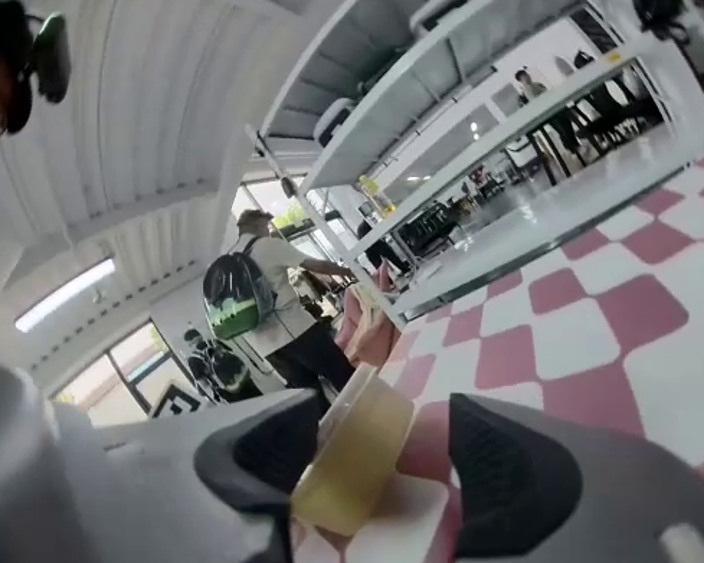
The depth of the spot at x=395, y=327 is 1.52 m.
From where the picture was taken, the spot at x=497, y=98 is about 4.53 m away.
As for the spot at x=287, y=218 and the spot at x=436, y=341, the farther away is the spot at x=287, y=218.
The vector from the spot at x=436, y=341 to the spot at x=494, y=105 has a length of 8.08 m.
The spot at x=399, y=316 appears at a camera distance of 1.17 m.
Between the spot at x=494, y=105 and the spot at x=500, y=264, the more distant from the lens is the spot at x=494, y=105.
